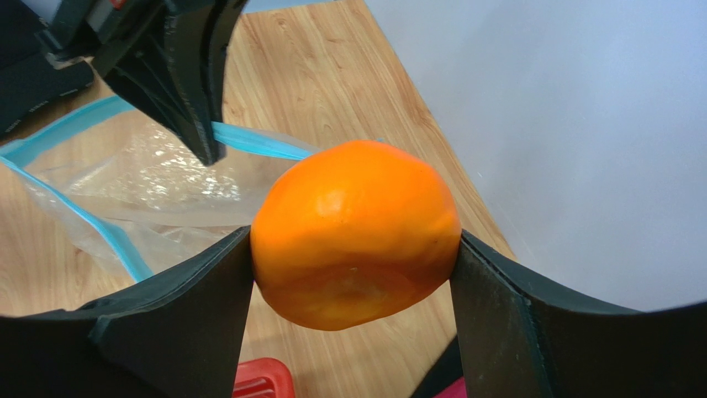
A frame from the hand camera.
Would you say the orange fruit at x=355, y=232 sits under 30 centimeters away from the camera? yes
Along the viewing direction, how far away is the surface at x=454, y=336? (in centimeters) 35.6 centimeters
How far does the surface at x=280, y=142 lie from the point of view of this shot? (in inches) 8.2 inches
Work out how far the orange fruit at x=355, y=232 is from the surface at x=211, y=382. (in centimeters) 6.1 centimeters
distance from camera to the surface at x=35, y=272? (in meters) 0.352 meters
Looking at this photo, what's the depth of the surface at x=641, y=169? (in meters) 0.254 meters
